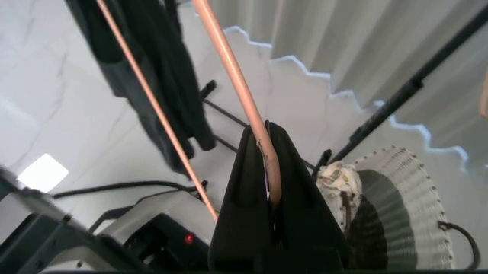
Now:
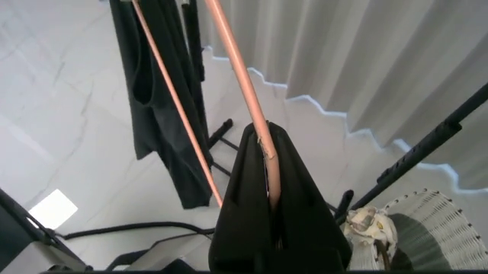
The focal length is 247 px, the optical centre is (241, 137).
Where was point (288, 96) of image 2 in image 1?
[273, 56]
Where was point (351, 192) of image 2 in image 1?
[329, 151]
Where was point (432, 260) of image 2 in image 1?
[395, 210]
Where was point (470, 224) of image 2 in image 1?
[428, 177]
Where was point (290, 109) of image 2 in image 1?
[274, 70]
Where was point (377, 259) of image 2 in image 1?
[341, 209]
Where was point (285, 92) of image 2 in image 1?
[270, 52]
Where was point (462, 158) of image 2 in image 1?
[436, 119]
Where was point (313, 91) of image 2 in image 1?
[297, 52]
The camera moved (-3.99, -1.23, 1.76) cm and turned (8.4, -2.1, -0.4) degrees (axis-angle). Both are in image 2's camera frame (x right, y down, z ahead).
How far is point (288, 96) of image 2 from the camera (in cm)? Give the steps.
In image 1: (273, 56)
Lens distortion: small
With the camera's turn undone = (273, 56) rotated by (-8.4, 2.1, 0.4) degrees = (281, 94)
Shift in x = 281 - 288 = -7 px, too small to triangulate
Depth by eye ≈ 150.1 cm
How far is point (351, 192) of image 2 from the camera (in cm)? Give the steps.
In image 1: (329, 151)
Lens distortion: small
With the camera's turn undone = (329, 151) rotated by (-8.4, 2.1, 0.4) degrees = (341, 189)
Shift in x = 341 - 351 = -10 px
Pixels from centre = 341 - 241 = 100 px
Depth = (focal length · move right - pixels from centre · move ahead) / shift = (247 · (-3.99) - 100 · 1.76) / (-10) = (-985.53 - 176) / (-10) = -1161.53 / (-10) = 116.2 cm
